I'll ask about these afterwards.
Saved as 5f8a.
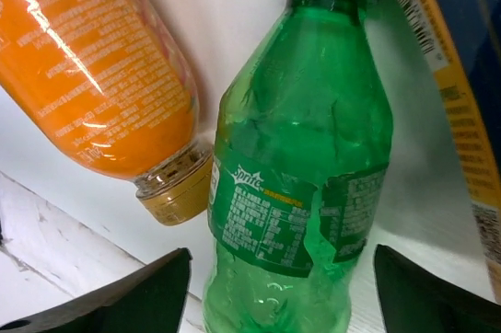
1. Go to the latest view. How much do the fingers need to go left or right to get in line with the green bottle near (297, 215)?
Right by 0.6 centimetres.
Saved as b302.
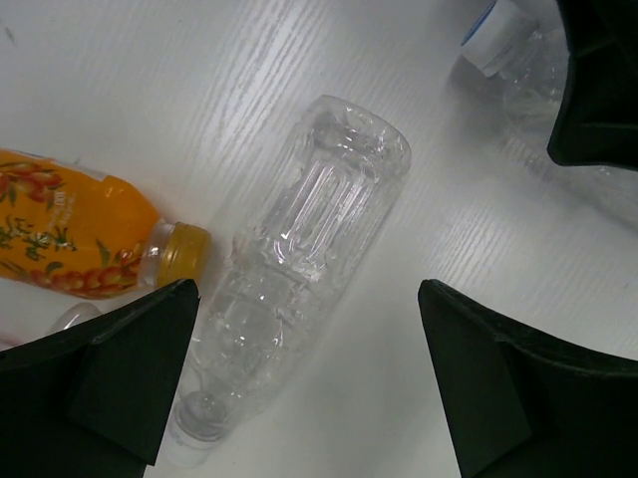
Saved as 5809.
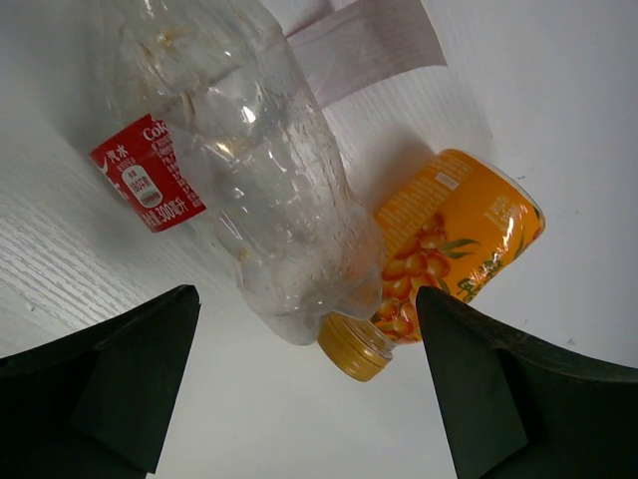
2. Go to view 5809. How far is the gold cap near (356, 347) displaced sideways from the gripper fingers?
Right by 2.3 centimetres.
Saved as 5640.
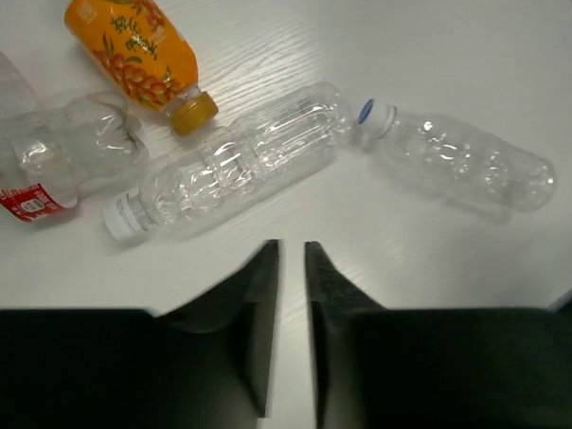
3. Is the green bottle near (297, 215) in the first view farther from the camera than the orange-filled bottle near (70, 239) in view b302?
No.
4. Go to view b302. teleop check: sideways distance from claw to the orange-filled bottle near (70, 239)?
Left by 10.9 centimetres.
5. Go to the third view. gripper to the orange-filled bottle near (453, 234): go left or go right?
Right.
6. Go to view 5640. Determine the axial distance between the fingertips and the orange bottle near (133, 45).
16.8 centimetres.
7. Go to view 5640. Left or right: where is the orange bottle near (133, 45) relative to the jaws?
Left.
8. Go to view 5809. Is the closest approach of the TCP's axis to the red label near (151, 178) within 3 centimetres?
No.
